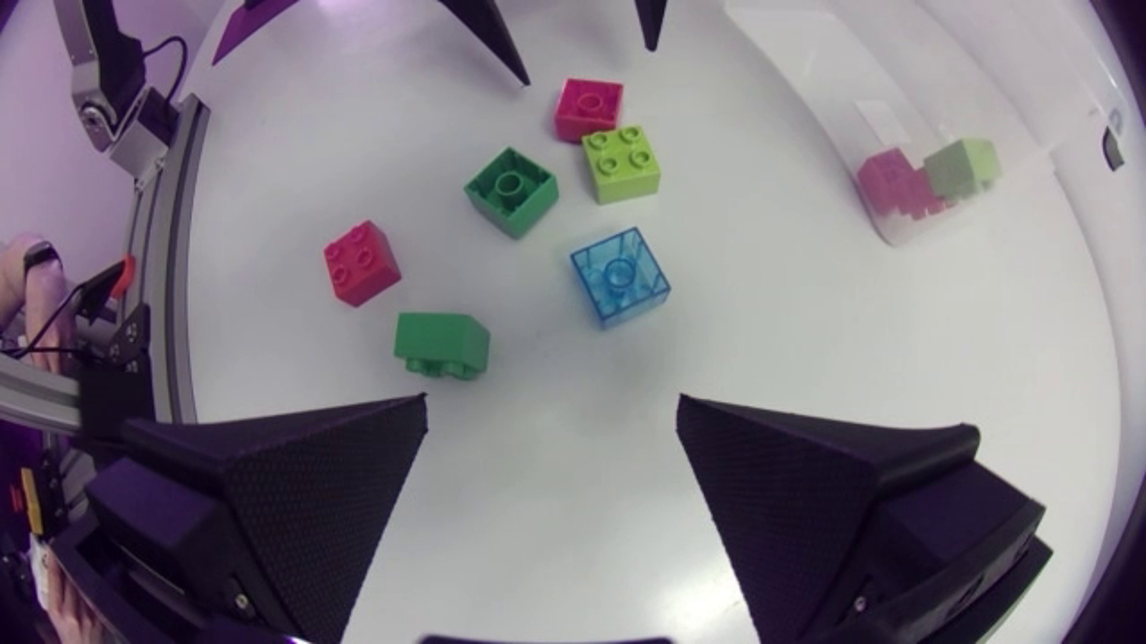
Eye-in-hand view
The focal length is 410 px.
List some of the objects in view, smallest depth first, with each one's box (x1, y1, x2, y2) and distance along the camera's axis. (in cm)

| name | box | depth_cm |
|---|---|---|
| green toy brick | [394, 313, 491, 379] | 15.5 |
| red toy brick | [856, 148, 915, 216] | 16.2 |
| translucent blue toy brick | [571, 227, 671, 329] | 16.6 |
| red toy brick | [324, 220, 401, 308] | 18.3 |
| green toy brick | [466, 148, 559, 240] | 18.3 |
| green toy brick | [582, 125, 661, 204] | 18.4 |
| red toy brick | [555, 79, 623, 143] | 19.9 |

